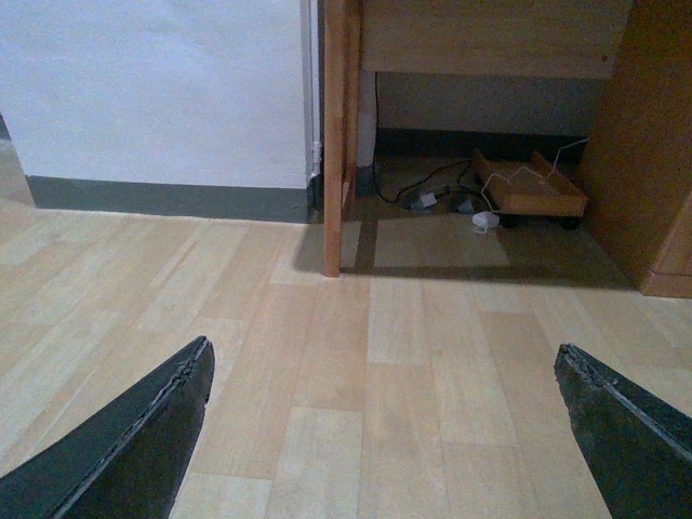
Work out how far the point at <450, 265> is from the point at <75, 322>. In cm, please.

86.3

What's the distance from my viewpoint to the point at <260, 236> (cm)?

121.0

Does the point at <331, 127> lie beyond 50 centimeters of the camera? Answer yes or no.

Yes

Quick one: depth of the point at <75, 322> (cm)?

88.0

